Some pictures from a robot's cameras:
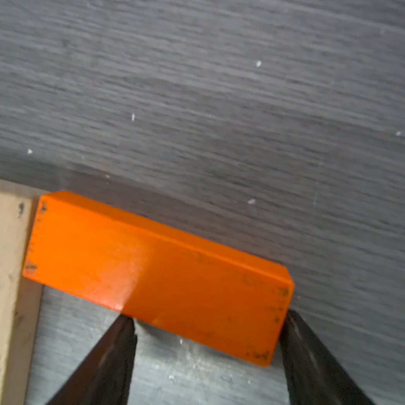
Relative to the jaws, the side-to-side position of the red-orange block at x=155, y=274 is 20 millimetres to the left.
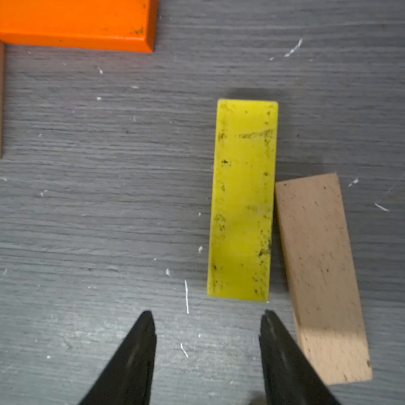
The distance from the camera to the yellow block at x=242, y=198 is 125 millimetres.
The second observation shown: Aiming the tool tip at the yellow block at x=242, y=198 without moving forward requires 13 millimetres to the right and 23 millimetres up.
